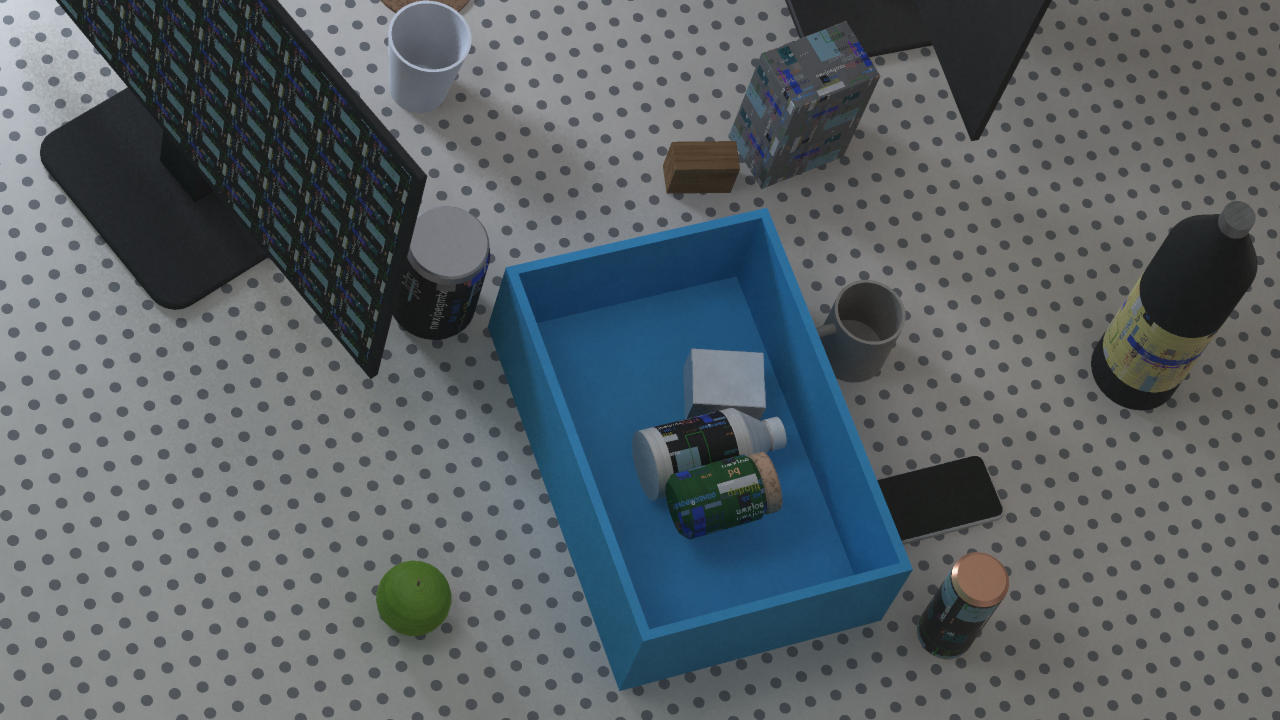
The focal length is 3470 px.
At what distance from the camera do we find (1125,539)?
329.1 cm

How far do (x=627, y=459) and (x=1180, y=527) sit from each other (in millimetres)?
536

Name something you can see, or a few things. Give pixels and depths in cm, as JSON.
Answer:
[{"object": "bottle", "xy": [1176, 308], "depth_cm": 318.4}, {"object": "mug", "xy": [862, 329], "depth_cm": 333.8}]

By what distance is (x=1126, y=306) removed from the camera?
3.272m

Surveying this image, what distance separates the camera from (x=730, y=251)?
328.3cm

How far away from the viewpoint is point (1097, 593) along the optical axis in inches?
128.35

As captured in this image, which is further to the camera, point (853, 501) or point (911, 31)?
point (911, 31)

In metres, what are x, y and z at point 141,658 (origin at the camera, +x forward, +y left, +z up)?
(3.063, 0.440, -0.263)

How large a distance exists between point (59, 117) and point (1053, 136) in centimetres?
98.3

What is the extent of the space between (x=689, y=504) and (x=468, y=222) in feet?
1.082

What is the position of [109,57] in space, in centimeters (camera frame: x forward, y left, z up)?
(320.8, 49.0, 27.9)

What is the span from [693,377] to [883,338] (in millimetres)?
209

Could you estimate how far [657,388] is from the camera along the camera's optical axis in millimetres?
3271

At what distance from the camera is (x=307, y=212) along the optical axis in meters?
3.028

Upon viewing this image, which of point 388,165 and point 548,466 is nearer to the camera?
point 388,165

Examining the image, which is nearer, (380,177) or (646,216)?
(380,177)

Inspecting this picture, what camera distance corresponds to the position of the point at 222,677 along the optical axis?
10.066 feet

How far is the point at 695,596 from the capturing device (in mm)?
3182
